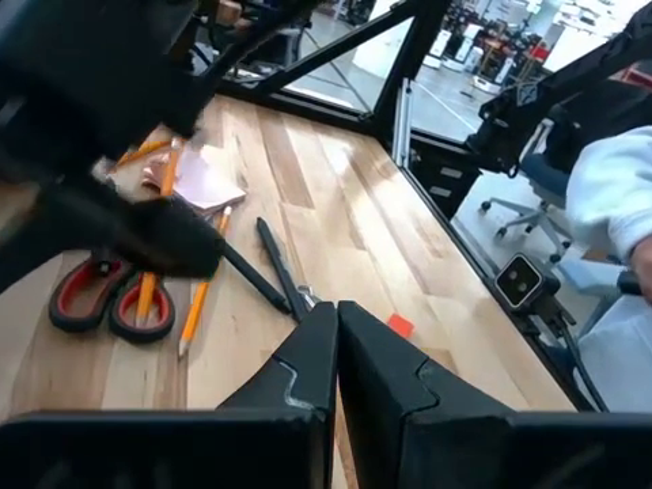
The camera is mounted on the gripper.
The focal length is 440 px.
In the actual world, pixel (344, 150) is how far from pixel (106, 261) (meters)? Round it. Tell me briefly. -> 0.47 m
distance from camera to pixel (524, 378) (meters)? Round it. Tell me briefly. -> 0.39 m or so.
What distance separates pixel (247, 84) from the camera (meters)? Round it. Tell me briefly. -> 0.71 m from the camera.
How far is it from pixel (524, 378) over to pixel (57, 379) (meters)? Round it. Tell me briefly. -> 0.36 m or so.
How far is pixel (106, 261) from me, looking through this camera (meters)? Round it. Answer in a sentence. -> I'd estimate 0.29 m.
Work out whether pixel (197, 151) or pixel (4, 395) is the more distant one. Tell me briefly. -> Pixel (197, 151), I'd say.
